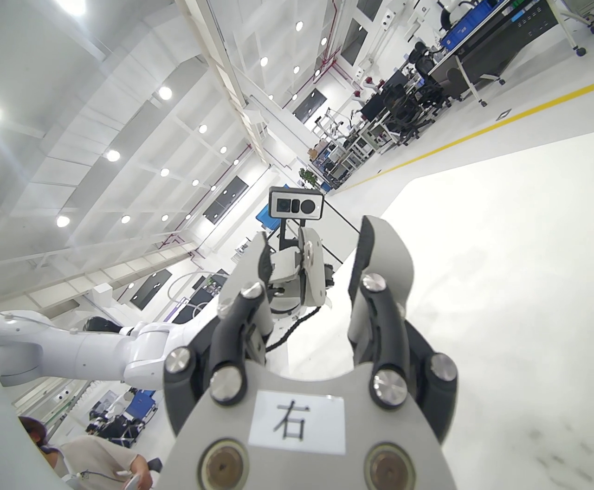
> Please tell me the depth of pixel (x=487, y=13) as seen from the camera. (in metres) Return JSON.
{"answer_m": 1.877}
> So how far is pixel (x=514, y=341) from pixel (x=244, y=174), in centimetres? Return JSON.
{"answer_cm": 650.7}
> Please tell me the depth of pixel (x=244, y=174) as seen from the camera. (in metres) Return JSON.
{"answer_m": 6.147}
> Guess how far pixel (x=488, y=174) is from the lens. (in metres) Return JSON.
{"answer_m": 0.374}
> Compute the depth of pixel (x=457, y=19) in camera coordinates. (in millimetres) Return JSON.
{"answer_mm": 2650}
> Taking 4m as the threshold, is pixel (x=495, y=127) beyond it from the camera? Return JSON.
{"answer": false}
